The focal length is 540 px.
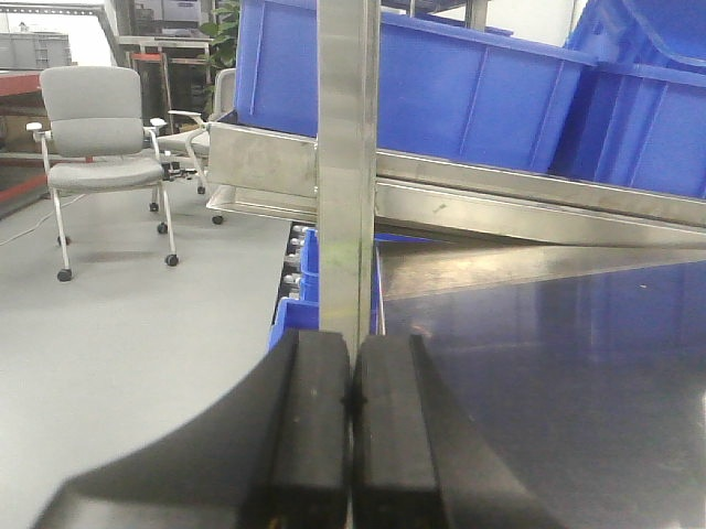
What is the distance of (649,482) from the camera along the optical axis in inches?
11.87

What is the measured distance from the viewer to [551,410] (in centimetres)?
36.1

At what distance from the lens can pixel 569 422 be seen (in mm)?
351

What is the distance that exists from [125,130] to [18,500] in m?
1.65

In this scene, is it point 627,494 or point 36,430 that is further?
point 36,430

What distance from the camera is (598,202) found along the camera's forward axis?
680 millimetres

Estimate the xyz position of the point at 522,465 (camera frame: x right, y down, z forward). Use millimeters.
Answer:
(104, 127, 312)

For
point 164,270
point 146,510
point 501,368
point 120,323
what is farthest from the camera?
point 164,270

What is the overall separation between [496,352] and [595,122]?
0.49 metres

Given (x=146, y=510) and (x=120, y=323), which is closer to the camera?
(x=146, y=510)

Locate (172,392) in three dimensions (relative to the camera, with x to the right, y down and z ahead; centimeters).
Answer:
(-46.5, 42.2, 153.6)

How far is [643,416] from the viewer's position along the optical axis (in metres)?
0.36

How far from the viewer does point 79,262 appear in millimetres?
2365

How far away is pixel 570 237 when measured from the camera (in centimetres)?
65.1

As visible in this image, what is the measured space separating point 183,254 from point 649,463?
2342 mm

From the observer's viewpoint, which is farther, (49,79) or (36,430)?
(49,79)

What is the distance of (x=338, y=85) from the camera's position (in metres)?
0.54

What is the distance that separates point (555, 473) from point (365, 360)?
26.0cm

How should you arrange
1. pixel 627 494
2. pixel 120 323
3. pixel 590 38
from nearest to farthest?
pixel 627 494 < pixel 590 38 < pixel 120 323

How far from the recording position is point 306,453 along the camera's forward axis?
80mm

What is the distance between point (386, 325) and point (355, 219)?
0.12 metres

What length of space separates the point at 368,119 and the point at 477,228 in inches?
7.40

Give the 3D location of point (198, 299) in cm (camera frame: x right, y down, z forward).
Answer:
(-53.3, 21.7, 206.8)
